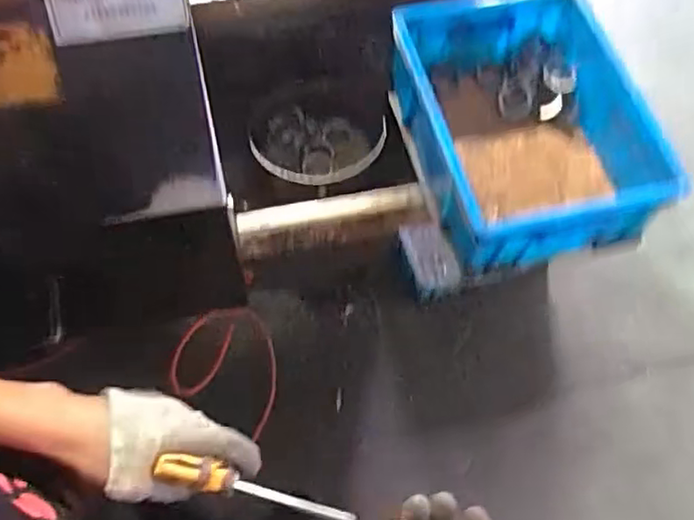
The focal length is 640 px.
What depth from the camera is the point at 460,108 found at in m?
0.953

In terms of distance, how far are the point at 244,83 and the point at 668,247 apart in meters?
1.226

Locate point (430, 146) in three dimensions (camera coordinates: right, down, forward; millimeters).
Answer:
(111, -151, 868)

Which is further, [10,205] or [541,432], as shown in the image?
[541,432]

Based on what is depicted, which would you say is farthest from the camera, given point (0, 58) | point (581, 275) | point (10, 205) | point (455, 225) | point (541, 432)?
point (581, 275)

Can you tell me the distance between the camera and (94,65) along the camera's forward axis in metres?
0.452

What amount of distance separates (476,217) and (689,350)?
43.34 inches

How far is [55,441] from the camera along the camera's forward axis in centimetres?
44.9

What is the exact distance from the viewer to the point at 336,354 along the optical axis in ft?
5.175

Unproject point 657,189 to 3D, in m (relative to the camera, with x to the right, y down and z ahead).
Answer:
(0.342, -0.077, 0.723)

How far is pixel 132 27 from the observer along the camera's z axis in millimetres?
439

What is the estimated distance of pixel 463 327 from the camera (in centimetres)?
155.1

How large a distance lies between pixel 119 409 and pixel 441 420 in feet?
3.898

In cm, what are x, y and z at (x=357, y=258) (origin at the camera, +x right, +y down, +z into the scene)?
(2.4, -0.3, 153.3)

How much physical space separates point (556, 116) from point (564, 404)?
818mm

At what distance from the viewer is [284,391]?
5.144 feet

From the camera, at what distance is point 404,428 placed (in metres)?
1.559

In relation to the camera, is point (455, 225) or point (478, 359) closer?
point (455, 225)

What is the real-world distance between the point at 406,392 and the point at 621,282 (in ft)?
2.007

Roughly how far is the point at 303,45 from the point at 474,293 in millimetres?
868

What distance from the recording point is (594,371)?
1.526m

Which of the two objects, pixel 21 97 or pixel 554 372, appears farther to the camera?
pixel 554 372

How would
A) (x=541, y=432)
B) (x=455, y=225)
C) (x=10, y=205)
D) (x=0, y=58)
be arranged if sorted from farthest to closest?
(x=541, y=432) > (x=455, y=225) > (x=10, y=205) > (x=0, y=58)
